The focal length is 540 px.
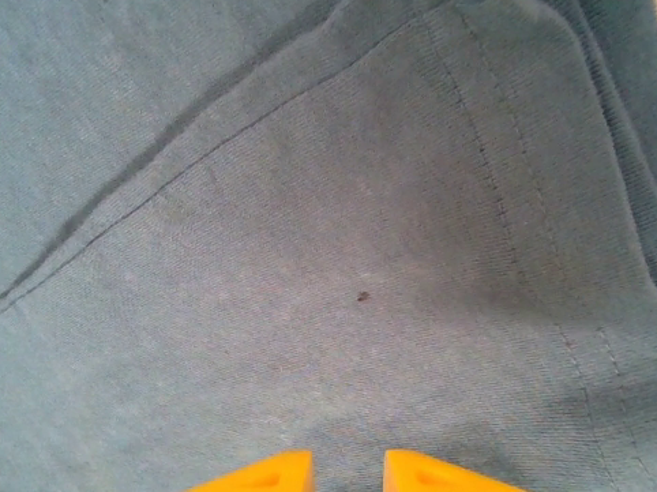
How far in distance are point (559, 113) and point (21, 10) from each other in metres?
0.111

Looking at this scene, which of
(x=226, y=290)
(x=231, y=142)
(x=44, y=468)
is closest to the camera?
(x=231, y=142)

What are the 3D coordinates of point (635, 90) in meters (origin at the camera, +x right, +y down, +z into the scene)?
(0.047, -0.024, 0.082)

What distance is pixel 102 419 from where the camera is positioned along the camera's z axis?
7.17 inches

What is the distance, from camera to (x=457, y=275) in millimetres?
108

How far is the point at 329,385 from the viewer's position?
13.5 cm

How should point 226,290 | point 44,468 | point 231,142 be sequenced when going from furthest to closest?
point 44,468
point 226,290
point 231,142

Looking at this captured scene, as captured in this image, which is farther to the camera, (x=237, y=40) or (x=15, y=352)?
(x=15, y=352)

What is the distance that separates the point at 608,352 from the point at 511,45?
61mm

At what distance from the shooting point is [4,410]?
0.678ft

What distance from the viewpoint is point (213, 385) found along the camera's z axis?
0.500ft

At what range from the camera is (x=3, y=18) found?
0.120 meters

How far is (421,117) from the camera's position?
0.316ft

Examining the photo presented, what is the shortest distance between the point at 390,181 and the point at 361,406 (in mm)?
62

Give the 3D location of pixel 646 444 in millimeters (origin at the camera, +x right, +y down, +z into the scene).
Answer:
(68, 42, 109)

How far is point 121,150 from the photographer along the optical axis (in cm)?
12.5

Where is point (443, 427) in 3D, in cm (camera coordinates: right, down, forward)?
(2.8, 4.4, 12.8)

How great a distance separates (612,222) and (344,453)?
0.093 m

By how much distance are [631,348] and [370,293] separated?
0.053 metres

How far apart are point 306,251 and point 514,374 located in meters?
0.053

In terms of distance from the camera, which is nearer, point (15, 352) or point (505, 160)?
point (505, 160)

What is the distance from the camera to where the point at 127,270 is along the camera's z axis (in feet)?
0.468

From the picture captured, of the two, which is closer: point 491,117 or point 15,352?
point 491,117
